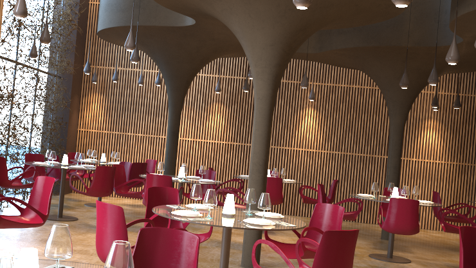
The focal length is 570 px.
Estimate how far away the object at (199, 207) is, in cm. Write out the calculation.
Edges: (186, 207), (212, 207)
True size ≈ 31.0 cm
Size in the image = 212 - 186 = 26 px
Depth = focal length · true size / size in the image = 570 · 31.0 / 26 = 679.6 cm
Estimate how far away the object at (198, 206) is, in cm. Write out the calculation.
Edges: (186, 206), (209, 206)
True size ≈ 27.6 cm
Size in the image = 209 - 186 = 23 px
Depth = focal length · true size / size in the image = 570 · 27.6 / 23 = 684.0 cm
